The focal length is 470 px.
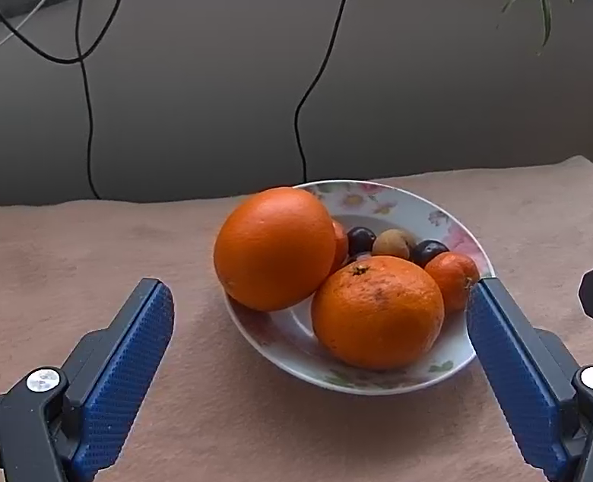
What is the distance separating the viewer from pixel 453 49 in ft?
1.631

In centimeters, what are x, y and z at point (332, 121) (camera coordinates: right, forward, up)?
(4.1, 52.3, 13.7)

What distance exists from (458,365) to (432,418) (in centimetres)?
3.7

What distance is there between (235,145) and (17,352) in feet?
1.094

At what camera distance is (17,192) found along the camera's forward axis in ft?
1.583

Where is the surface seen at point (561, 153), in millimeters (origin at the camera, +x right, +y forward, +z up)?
(441, 679, 132)

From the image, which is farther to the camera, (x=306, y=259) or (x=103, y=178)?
(x=103, y=178)

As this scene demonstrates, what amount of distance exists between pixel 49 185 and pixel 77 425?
19.21 inches

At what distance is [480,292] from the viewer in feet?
0.352

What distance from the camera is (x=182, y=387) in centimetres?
25.7

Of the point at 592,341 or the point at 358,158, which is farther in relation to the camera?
the point at 358,158

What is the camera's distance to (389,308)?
23.1cm

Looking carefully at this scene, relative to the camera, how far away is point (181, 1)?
388mm

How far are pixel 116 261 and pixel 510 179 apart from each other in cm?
37.2

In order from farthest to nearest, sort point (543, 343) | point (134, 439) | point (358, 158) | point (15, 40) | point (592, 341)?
point (358, 158)
point (15, 40)
point (592, 341)
point (134, 439)
point (543, 343)

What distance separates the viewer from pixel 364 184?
0.356 metres

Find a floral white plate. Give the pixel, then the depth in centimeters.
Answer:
[451, 222], 33.0 centimeters

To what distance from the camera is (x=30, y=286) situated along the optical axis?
11.42 inches
